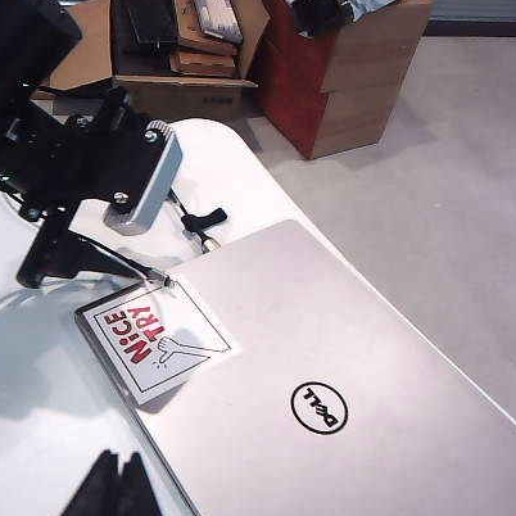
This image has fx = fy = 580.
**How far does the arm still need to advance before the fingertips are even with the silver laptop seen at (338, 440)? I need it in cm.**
21.2 cm ahead.

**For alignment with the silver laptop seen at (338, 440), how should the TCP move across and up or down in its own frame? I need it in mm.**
To line the gripper up with the silver laptop seen at (338, 440) in its own frame, it should move 113 mm to the right and 237 mm down.

